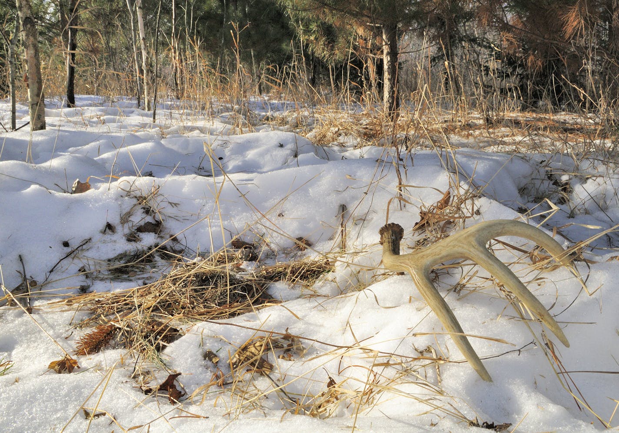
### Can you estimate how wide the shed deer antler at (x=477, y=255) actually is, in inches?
roughly 8.8 inches

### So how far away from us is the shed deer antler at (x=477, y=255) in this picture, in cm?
roughly 87.0 centimeters

